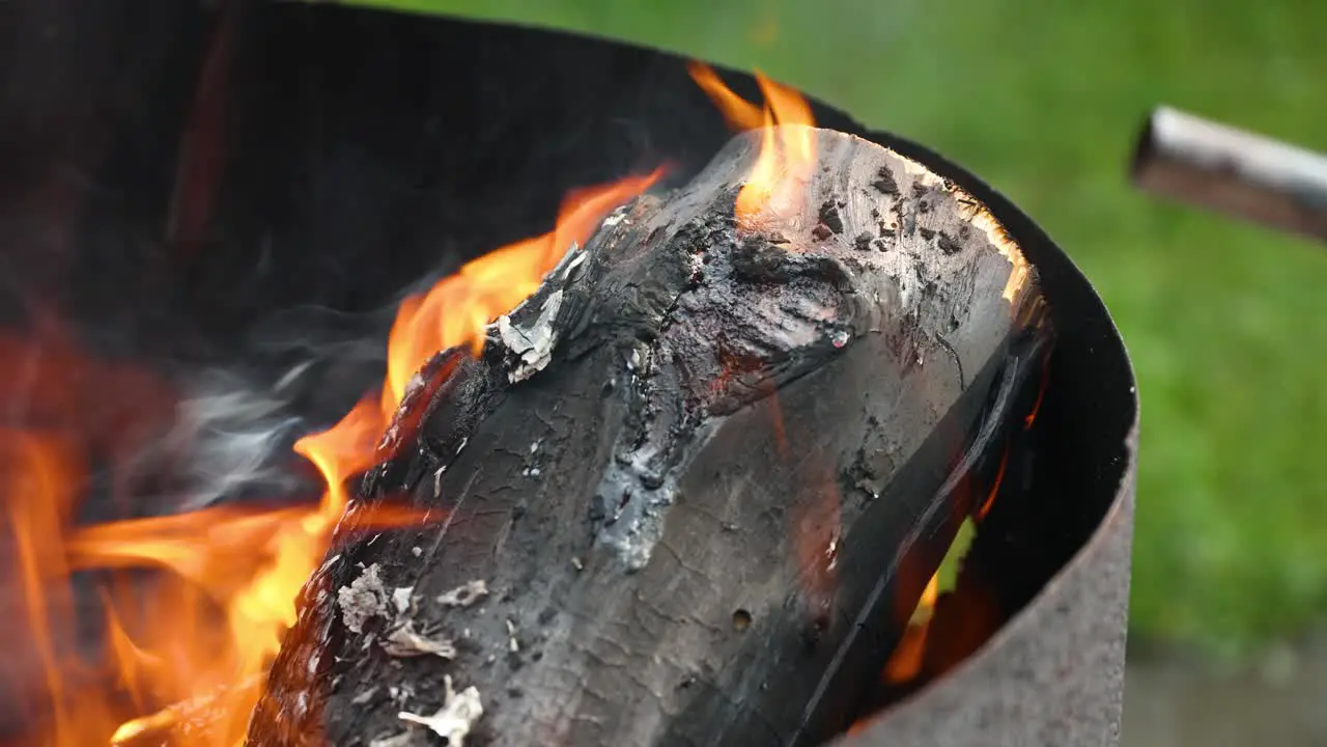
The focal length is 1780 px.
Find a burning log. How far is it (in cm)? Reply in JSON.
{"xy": [681, 471], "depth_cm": 42.0}
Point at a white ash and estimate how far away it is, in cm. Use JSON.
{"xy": [531, 339], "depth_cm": 44.8}
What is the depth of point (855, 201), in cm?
46.8
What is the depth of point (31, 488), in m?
0.63
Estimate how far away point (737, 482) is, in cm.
42.6
